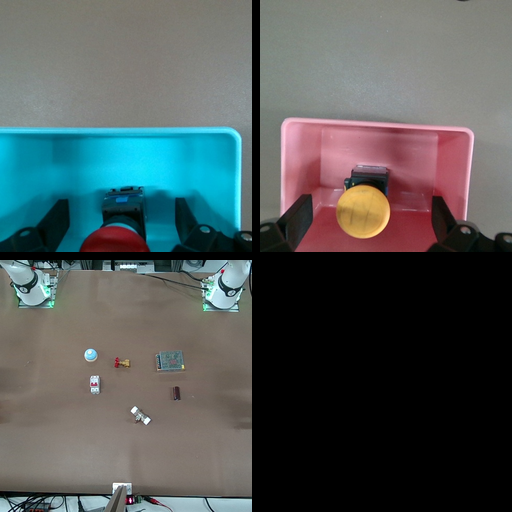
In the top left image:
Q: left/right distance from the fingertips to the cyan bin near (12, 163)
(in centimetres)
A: left 7.5
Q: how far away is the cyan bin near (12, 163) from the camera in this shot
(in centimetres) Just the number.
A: 14.0
